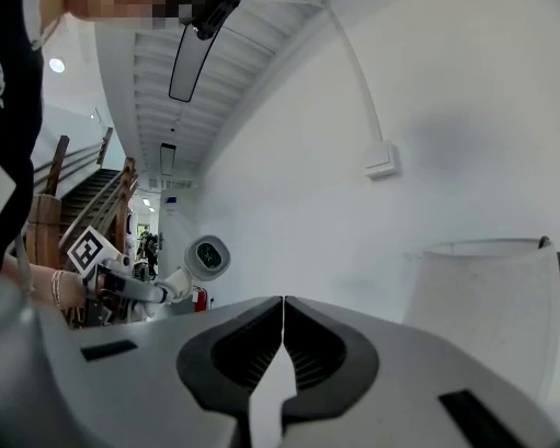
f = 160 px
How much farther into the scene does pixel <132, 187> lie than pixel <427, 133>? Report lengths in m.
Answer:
3.57 meters.
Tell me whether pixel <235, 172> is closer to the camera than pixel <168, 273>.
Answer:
Yes.
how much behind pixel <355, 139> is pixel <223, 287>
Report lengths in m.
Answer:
1.08 meters.
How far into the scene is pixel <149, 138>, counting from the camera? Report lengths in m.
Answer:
2.35 meters.
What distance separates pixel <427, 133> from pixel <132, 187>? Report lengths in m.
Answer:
5.97 meters.
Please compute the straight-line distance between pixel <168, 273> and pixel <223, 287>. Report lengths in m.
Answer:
2.77 meters.
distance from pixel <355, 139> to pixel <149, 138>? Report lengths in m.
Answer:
3.46 meters.
